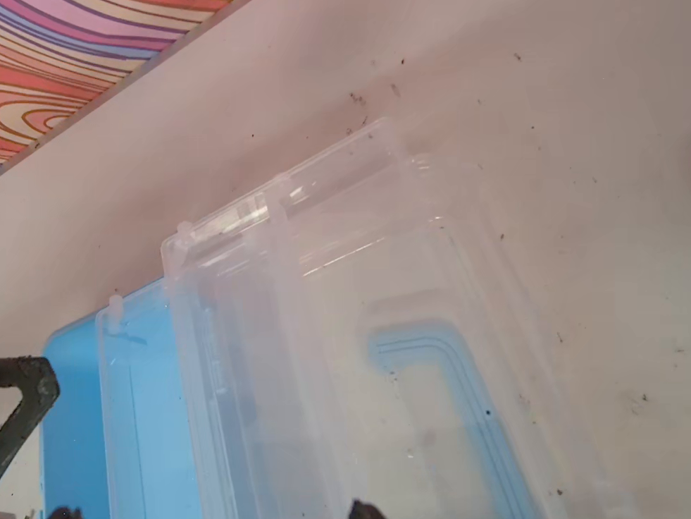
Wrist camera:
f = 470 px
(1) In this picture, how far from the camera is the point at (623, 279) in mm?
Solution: 295 millimetres
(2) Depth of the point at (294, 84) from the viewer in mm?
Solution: 404 millimetres
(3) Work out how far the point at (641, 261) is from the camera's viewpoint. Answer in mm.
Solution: 295 millimetres
